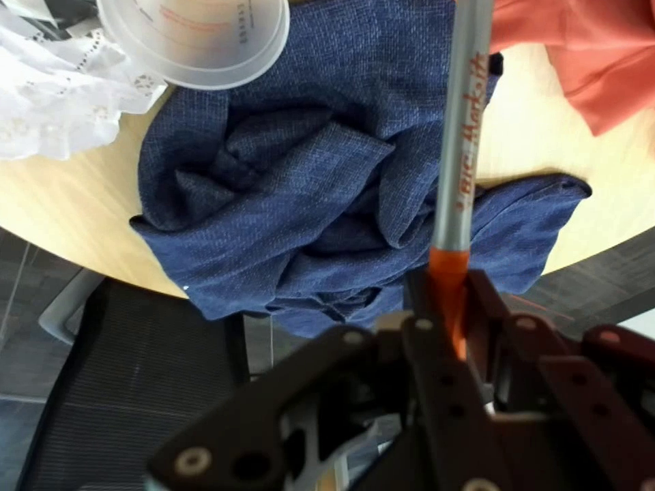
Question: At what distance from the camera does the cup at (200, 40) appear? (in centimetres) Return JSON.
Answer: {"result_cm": 30.1}

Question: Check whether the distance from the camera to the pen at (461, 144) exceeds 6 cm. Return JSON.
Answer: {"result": true}

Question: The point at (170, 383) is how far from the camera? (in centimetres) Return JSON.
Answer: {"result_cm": 114.5}

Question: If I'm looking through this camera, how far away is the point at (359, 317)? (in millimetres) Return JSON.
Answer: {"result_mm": 714}

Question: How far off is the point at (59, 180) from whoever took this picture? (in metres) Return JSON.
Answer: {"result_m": 0.513}

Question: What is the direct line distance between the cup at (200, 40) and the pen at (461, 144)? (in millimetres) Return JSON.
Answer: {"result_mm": 216}

